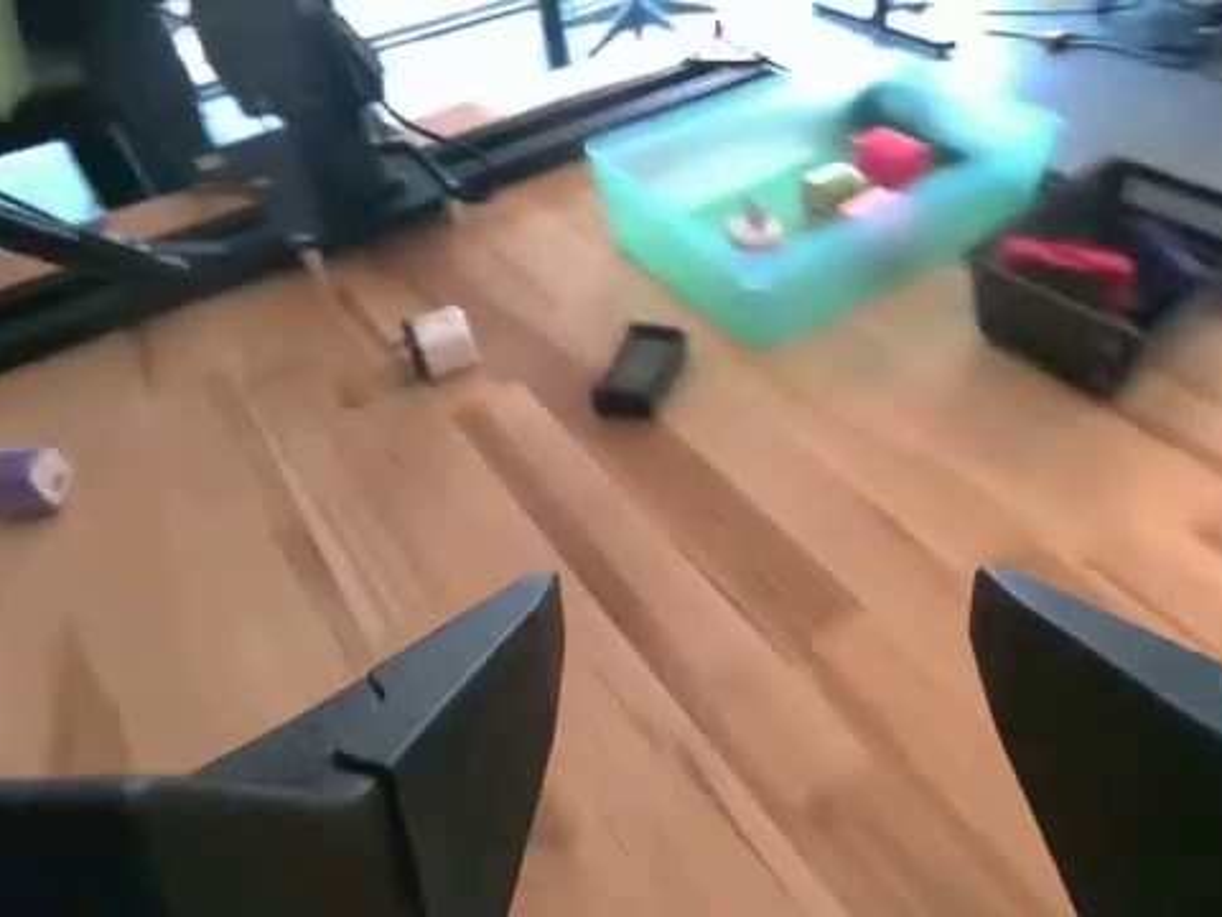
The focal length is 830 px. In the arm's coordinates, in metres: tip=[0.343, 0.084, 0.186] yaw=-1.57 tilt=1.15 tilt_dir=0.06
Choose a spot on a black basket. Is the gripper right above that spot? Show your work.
Black basket: at (1088, 345)
Spot straight below the gripper: below the picture
Offset right in the picture ≈ 0.156 m
Offset up in the picture ≈ 0.268 m
Picture right, in the arm's axes = (cos(yaw), sin(yaw)) = (cos(-1.57), sin(-1.57)) = (0.001, -1.000)
Picture up, in the arm's axes = (-sin(yaw), cos(yaw)) = (1.000, 0.001)
Move = offset right × picture right + offset up × picture up = 0.156 × (0.001, -1.000) + 0.268 × (1.000, 0.001) = (0.268, -0.156) m
Target = tip + move = (0.343, 0.084) + (0.268, -0.156) = (0.611, -0.072) m
Distance to move = √(0.268² + (-0.156)²) = 0.310 m
Lined up (within 0.02 m)? 0.310 ≥ 0.02, so no
